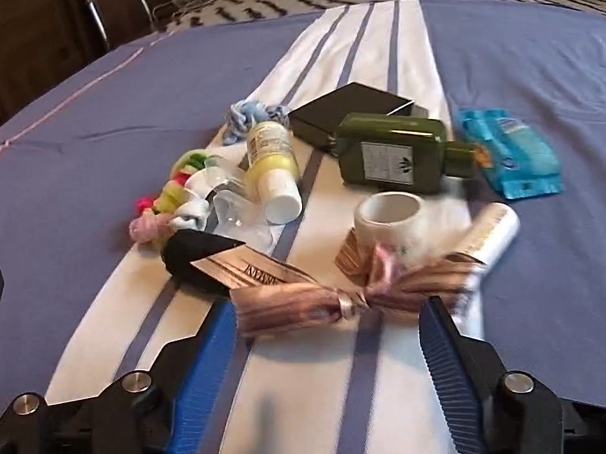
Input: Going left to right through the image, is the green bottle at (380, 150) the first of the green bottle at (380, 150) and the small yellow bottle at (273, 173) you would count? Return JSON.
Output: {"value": "no"}
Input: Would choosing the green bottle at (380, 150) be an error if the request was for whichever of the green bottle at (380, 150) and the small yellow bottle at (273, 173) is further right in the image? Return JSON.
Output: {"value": "no"}
